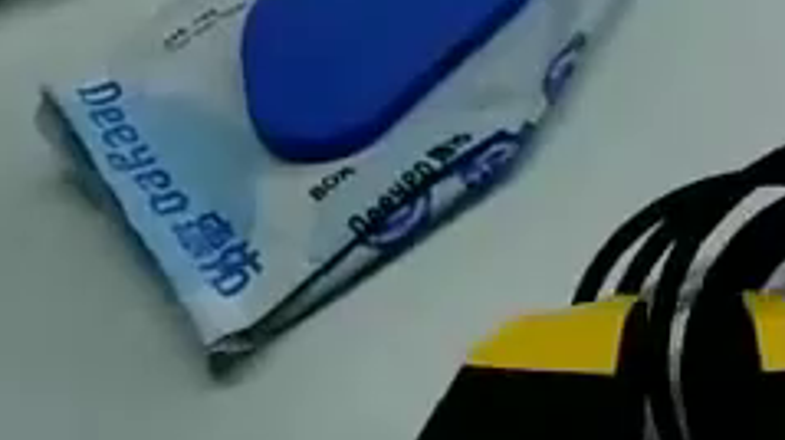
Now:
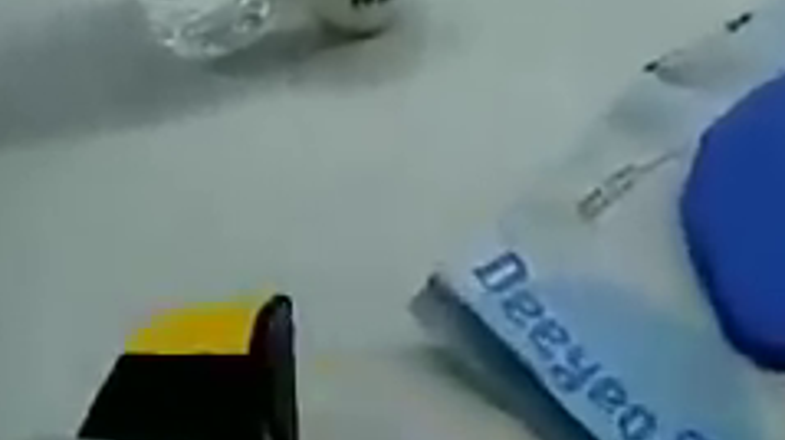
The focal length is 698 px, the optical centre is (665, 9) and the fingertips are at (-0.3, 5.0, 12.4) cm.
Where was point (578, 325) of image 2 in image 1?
[148, 129]
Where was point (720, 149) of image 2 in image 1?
out of view
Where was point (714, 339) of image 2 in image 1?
[249, 138]
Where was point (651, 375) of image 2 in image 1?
[195, 169]
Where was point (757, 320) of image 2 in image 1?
[276, 120]
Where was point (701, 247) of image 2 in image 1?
[247, 66]
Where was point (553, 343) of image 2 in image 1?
[122, 140]
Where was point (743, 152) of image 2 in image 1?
out of view
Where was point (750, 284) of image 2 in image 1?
[276, 91]
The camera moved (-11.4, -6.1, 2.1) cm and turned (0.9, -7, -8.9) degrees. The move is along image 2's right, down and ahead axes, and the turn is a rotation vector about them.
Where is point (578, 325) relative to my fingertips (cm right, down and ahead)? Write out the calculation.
In image 1: (148, 129)
Lens distortion: too large to triangulate
Depth: about 15.7 cm
Right of the camera: about -2.1 cm
Down from the camera: about 7.7 cm
Offset = (right, down, depth) - fingertips = (-2.1, 7.7, 15.7) - (-0.3, 5.0, 12.4) = (-1.8, 2.7, 3.3) cm
Is that point where the fingertips would close? no
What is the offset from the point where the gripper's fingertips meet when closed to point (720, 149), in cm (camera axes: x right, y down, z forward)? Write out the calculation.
In image 1: out of view, so can't triangulate
Depth: about 19.7 cm
Right of the camera = (x - centre x) * depth / focal length = (720 - 665) * 19.7 / 698 = 1.6 cm
Down from the camera = (y - centre y) * depth / focal length = (149 - 9) * 19.7 / 698 = 4.0 cm
Offset = (right, down, depth) - fingertips = (1.6, 4.0, 19.7) - (-0.3, 5.0, 12.4) = (1.9, -1.0, 7.3) cm
Is that point where the fingertips would close? no
